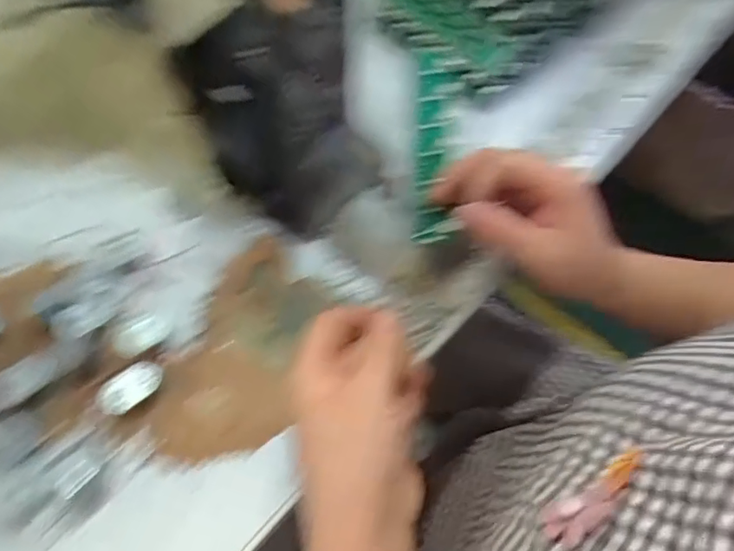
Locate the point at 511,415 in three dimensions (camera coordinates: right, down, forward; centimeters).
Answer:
(13.4, 13.0, 47.5)

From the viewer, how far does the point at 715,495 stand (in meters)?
0.19

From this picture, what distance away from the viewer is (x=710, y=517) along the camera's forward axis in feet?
0.61

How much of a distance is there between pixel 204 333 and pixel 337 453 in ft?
0.47

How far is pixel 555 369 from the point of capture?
0.50m

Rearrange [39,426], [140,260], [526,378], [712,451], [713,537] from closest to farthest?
1. [713,537]
2. [712,451]
3. [39,426]
4. [140,260]
5. [526,378]

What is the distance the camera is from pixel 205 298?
0.35 meters

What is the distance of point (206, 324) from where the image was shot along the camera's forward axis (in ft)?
1.13

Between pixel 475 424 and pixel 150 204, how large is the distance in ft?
1.09

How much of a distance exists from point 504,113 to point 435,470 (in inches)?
12.53

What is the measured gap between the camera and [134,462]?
0.31 m

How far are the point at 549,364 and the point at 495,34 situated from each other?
0.30m

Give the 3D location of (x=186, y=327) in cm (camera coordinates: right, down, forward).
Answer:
(-11.6, 3.4, 34.0)

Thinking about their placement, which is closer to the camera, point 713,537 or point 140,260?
point 713,537

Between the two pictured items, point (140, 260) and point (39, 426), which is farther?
point (140, 260)

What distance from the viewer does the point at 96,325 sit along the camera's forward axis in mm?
332

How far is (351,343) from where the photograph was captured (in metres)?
0.28

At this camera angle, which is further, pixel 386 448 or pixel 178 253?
pixel 178 253

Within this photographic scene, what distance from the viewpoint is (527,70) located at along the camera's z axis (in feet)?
1.42

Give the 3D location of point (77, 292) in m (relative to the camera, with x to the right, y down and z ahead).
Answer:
(-0.184, 0.011, 0.339)

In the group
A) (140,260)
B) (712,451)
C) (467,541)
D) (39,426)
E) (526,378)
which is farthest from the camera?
(526,378)

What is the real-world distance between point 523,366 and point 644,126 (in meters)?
0.24
